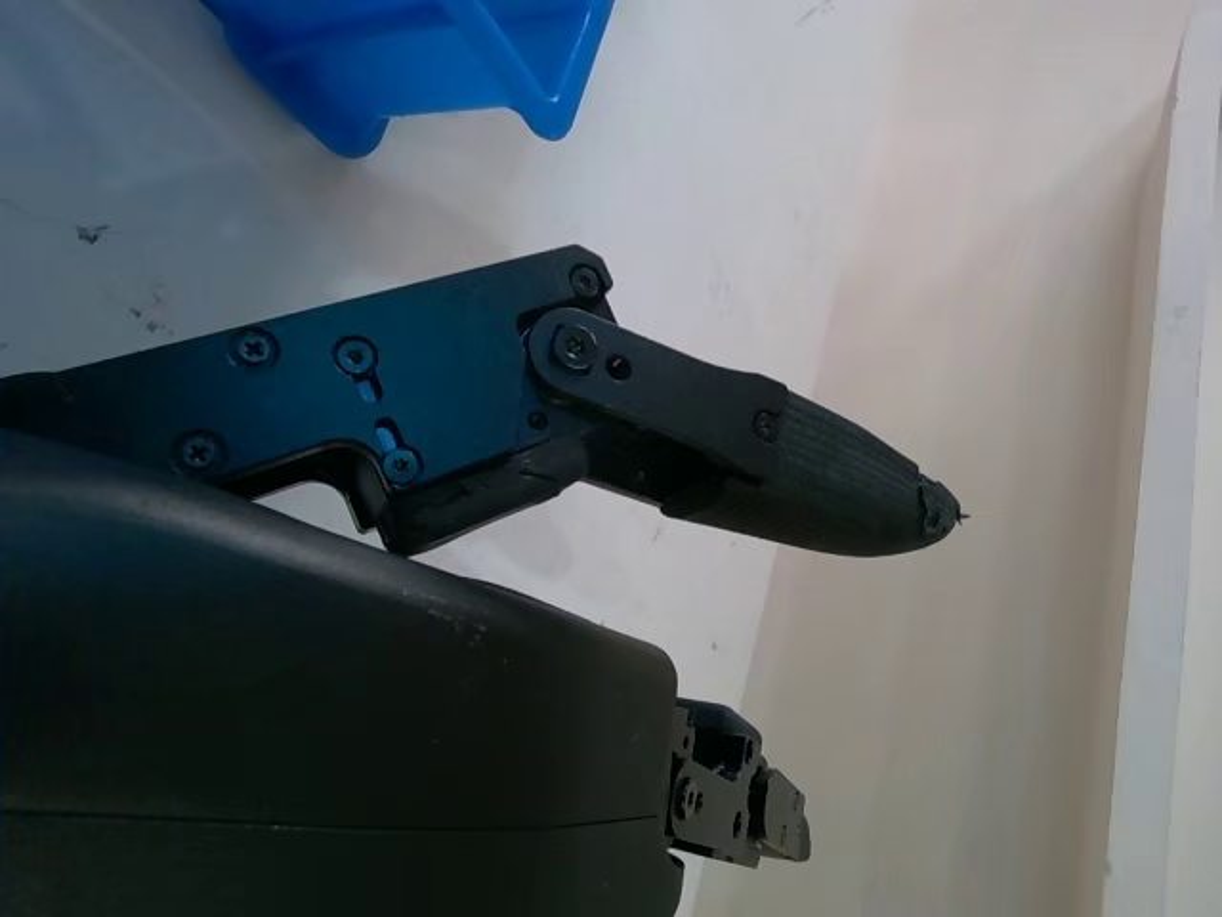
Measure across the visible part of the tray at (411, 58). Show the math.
Physical span: about 8.0 cm
Edges: (254, 79), (587, 79)
Span in pixels = 587 - 254 = 333 px
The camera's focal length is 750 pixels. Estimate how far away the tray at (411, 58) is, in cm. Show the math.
Distance from the camera = focal length * physical span / span in pixels = 750 * 8.0 / 333 = 18.0 cm
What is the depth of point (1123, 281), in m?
0.700
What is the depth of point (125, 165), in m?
0.160
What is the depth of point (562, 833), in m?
0.075
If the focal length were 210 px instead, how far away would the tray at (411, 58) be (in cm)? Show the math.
Distance from the camera = focal length * physical span / span in pixels = 210 * 8.0 / 333 = 5.0 cm
